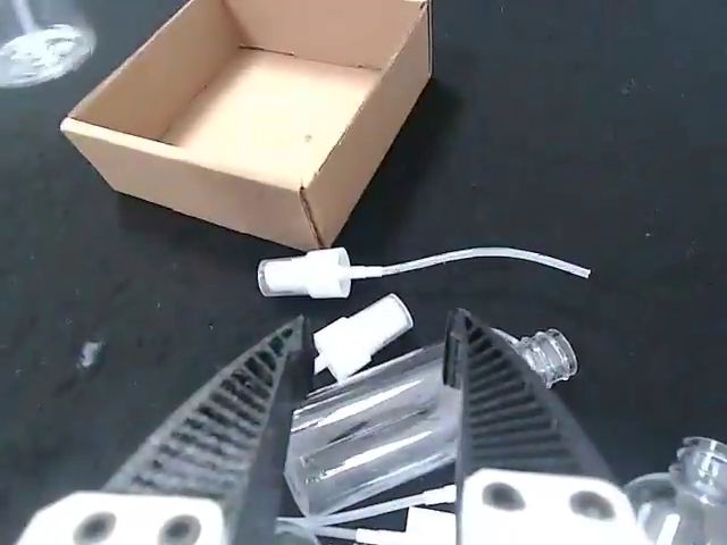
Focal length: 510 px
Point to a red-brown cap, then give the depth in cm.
Red-brown cap not visible.
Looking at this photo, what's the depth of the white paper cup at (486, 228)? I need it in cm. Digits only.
Can't see any white paper cup.
If I drew a straight line from the uncapped bottle at (375, 426) to pixel (44, 190), how long would it be? I need it in cm. Digits only.
27.2
